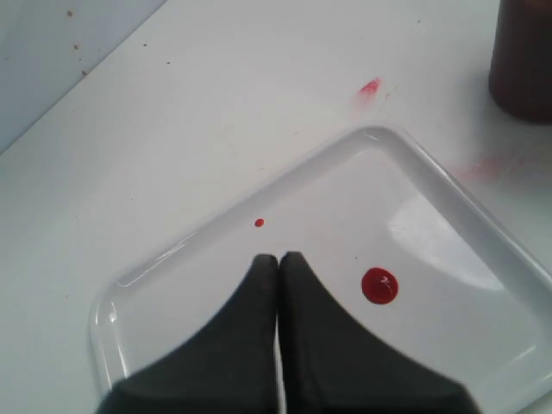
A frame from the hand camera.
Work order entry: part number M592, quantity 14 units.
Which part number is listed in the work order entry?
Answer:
The part number listed is M592.
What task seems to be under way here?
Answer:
Possibly picking up or cleaning red spots
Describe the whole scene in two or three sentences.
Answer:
A pale, shallow tray with rounded corners sits on a light surface, with a dark red round spot and a smaller red spot inside it. Reddish smudges mark the surface beyond the tray, and part of a dark brownish object shows at the upper right. Black gripper fingers reach in from the bottom edge.
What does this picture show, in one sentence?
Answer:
A black gripper is held over a pale tray with red spots in it, on a light surface with some reddish smudges.
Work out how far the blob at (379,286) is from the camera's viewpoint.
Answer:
Depth: 10.2 inches.
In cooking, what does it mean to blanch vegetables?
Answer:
It means boiling them briefly and then cooling them quickly, usually in ice water.
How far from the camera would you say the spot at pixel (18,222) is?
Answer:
Maybe 15.2 inches.
